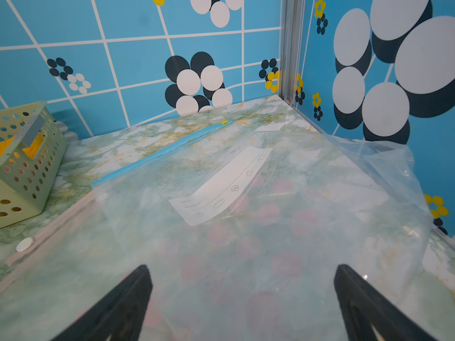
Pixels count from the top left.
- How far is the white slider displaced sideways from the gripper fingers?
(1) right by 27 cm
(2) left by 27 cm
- (2) left by 27 cm
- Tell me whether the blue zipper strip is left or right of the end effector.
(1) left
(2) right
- (1) left
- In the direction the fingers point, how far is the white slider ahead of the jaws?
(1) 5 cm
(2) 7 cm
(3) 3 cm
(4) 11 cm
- (4) 11 cm
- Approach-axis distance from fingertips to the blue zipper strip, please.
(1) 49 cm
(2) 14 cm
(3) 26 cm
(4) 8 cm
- (3) 26 cm
